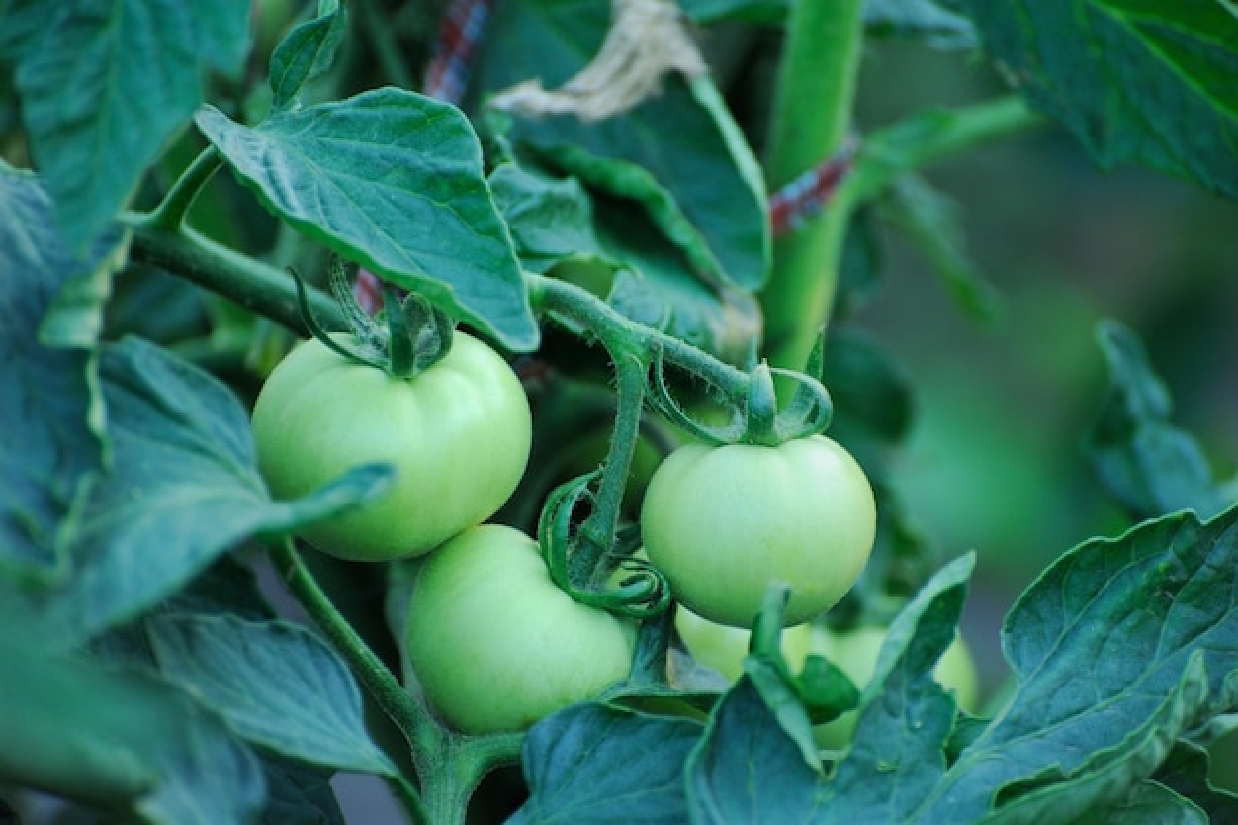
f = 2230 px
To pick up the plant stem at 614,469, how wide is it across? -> 5mm
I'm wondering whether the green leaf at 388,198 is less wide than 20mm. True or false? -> False
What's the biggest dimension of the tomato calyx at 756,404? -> 37mm
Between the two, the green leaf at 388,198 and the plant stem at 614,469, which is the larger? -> The green leaf
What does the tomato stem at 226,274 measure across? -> 11mm
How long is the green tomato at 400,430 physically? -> 57mm
